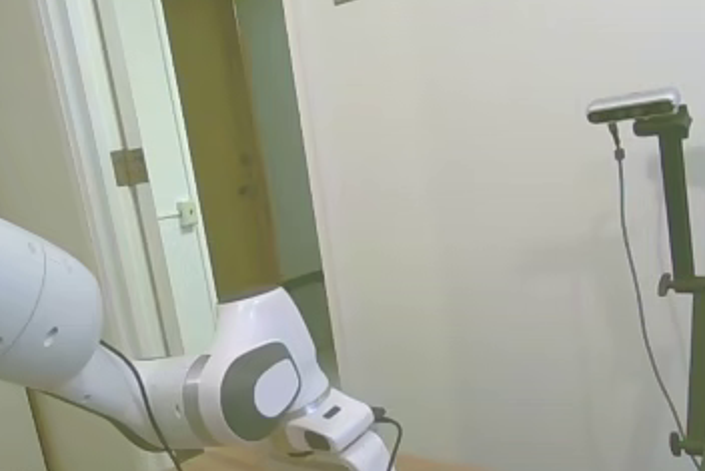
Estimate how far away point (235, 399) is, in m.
0.73
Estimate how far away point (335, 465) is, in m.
0.86
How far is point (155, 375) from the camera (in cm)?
78.7
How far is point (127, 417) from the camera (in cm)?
77.4
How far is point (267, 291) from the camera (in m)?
0.81
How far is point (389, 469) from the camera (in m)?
0.84
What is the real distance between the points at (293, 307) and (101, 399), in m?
0.21
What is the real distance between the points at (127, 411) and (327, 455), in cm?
20.8
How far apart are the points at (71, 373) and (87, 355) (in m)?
0.02
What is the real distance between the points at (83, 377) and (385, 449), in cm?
31.2
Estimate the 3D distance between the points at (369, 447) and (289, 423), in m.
0.09
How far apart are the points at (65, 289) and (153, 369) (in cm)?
23.6
